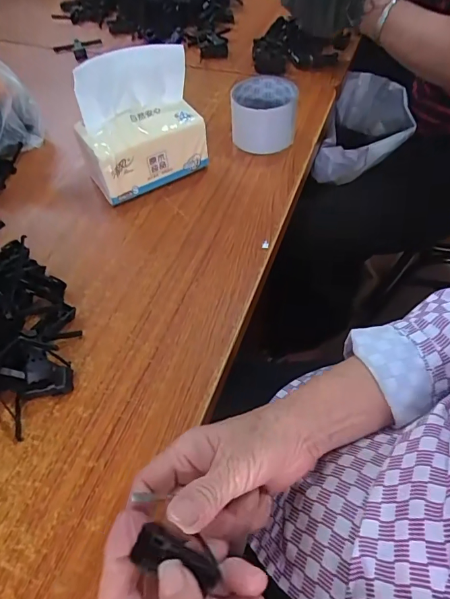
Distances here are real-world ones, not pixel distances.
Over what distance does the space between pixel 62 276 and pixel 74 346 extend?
0.086 meters

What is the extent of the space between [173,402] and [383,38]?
0.565 metres

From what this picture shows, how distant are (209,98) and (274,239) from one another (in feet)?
0.992

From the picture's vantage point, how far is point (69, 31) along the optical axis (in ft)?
2.622

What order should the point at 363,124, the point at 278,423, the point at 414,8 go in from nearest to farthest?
the point at 278,423 < the point at 414,8 < the point at 363,124

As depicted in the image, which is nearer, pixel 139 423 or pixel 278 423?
pixel 278 423

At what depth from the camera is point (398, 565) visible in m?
0.225

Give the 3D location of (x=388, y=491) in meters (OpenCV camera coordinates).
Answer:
(0.101, 0.119, 0.256)

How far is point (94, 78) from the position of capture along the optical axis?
0.443 metres

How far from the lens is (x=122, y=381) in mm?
361

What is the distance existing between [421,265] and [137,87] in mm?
633

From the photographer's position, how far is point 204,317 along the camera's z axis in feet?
1.288

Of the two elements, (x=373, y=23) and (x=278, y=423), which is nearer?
(x=278, y=423)

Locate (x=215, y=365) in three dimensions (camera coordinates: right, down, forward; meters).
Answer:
(-0.008, 0.059, 0.365)

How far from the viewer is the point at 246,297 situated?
16.05 inches

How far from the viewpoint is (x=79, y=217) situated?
487mm

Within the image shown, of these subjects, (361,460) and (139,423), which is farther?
(139,423)

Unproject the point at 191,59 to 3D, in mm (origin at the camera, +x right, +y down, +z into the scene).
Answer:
(-56, -402, 693)

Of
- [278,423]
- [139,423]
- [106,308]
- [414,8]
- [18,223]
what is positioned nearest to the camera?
[278,423]

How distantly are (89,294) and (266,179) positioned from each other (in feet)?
0.828

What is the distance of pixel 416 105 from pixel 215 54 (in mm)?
358

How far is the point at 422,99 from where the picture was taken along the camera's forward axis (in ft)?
2.263

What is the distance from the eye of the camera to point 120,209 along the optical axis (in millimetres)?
490
